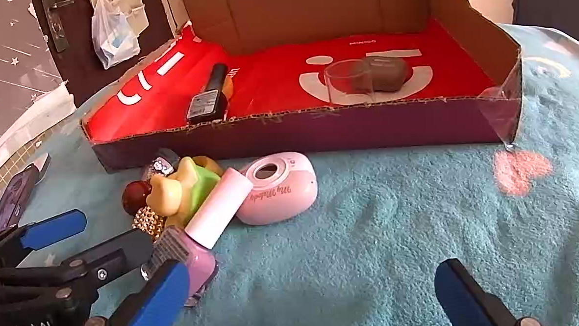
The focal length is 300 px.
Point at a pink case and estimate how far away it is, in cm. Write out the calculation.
Pixel: (277, 188)
Endpoints: (247, 196), (316, 176)
Size in the image = sqrt((316 - 247)**2 + (196 - 176)**2) = 72 px
Actual size ~ 3.9 cm
Depth = focal length * actual size / size in the image = 300 * 3.9 / 72 = 16.2 cm
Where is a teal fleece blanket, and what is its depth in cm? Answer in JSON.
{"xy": [407, 227], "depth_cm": 14.9}
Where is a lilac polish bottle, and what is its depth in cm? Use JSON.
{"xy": [206, 227], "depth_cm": 14.3}
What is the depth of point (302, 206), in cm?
15.9
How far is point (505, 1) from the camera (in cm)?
108.2
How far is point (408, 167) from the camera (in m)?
0.18
